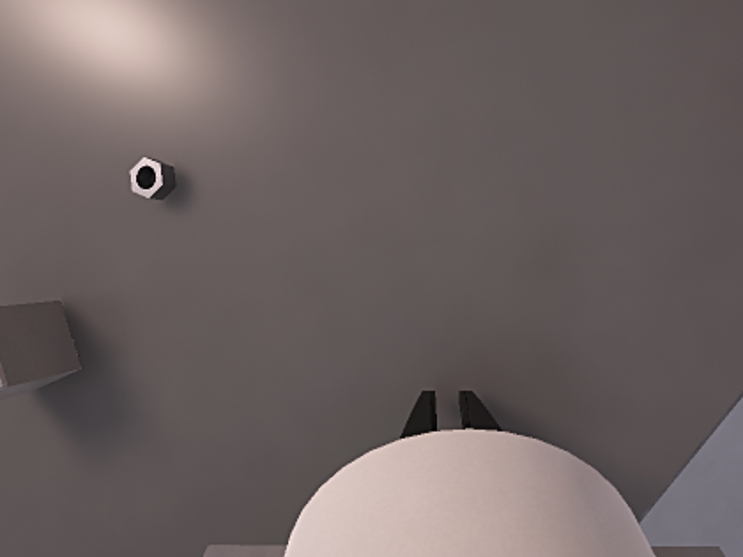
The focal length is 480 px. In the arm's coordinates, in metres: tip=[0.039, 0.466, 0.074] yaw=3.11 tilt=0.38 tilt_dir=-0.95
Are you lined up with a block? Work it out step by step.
Block: pixel (2, 354)
Going straight down, the gripper lands at: (449, 391)
Offset right in the picture ≈ -0.180 m
Offset up in the picture ≈ 0.010 m
Picture right, in the arm's axes = (cos(yaw), sin(yaw)) = (cos(3.11), sin(3.11)) = (-1.000, 0.032)
Picture up, in the arm's axes = (-sin(yaw), cos(yaw)) = (-0.032, -1.000)
Move = offset right × picture right + offset up × picture up = -0.180 × (-1.000, 0.032) + 0.010 × (-0.032, -1.000) = (0.180, -0.016) m
Goal = tip + move = (0.039, 0.466) + (0.180, -0.016) = (0.219, 0.450) m
Length of the move = √(0.180² + (-0.016)²) = 0.181 m
Lined up (within 0.02 m)? 0.181 ≥ 0.02, so no
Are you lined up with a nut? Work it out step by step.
Nut: pixel (145, 177)
Going straight down, the gripper lands at: (449, 391)
Offset right in the picture ≈ -0.139 m
Offset up in the picture ≈ 0.087 m
Picture right, in the arm's axes = (cos(yaw), sin(yaw)) = (cos(3.11), sin(3.11)) = (-1.000, 0.032)
Picture up, in the arm's axes = (-sin(yaw), cos(yaw)) = (-0.032, -1.000)
Move = offset right × picture right + offset up × picture up = -0.139 × (-1.000, 0.032) + 0.087 × (-0.032, -1.000) = (0.136, -0.091) m
Goal = tip + move = (0.039, 0.466) + (0.136, -0.091) = (0.175, 0.375) m
Length of the move = √(0.136² + (-0.091)²) = 0.164 m
Lined up (within 0.02 m)? 0.164 ≥ 0.02, so no
